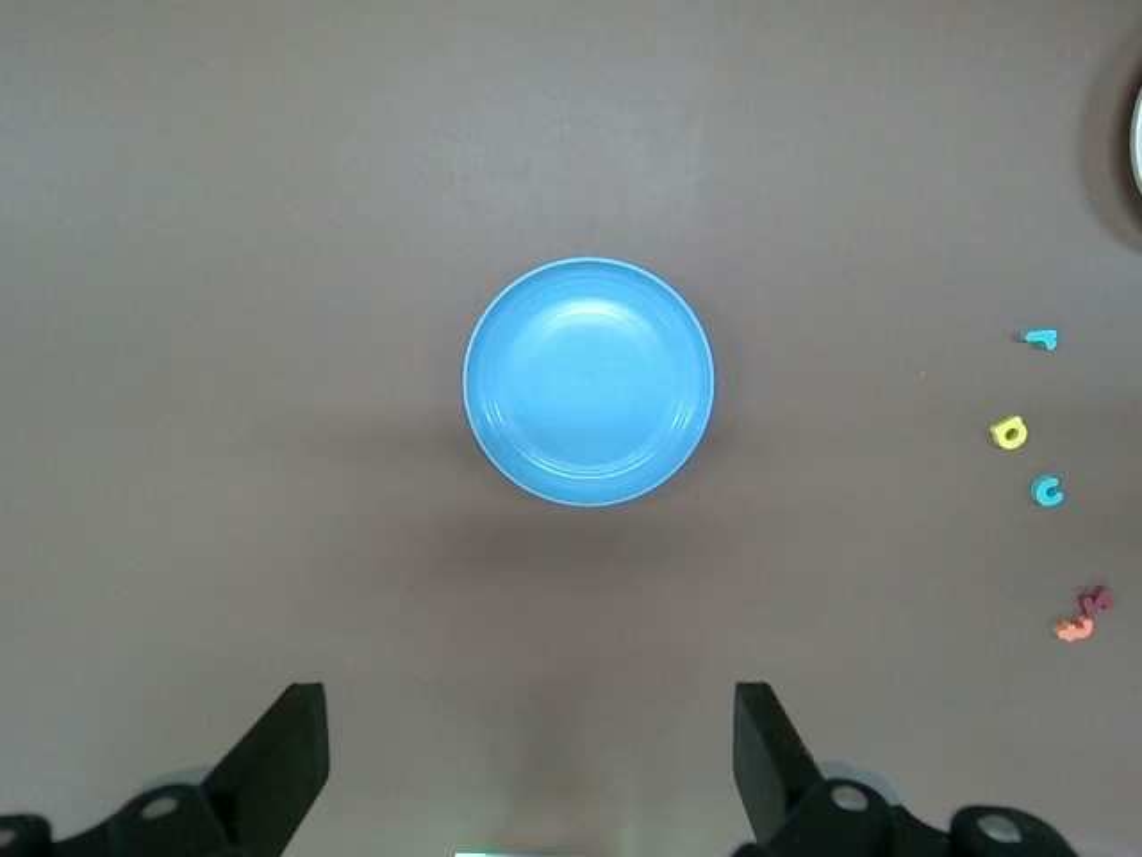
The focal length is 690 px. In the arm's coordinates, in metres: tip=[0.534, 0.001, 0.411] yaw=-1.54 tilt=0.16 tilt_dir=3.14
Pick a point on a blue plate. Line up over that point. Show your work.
Blue plate: pixel (589, 365)
Going straight down, the gripper lands at: (566, 387)
Error right in the picture ≈ 0.020 m
Error up in the picture ≈ 0.017 m
Picture right, in the arm's axes = (cos(yaw), sin(yaw)) = (cos(-1.54), sin(-1.54)) = (0.031, -1.000)
Picture up, in the arm's axes = (-sin(yaw), cos(yaw)) = (1.000, 0.031)
Move = error right * picture right + error up * picture up = 0.020 * (0.031, -1.000) + 0.017 * (1.000, 0.031) = (0.018, -0.019) m
New position = tip + move = (0.534, 0.001) + (0.018, -0.019) = (0.552, -0.018) m
Length of the move = sqrt(0.018^2 + (-0.019)^2) = 0.026 m
Lined up to begin with (within 0.02 m)? 0.026 >= 0.02, so no
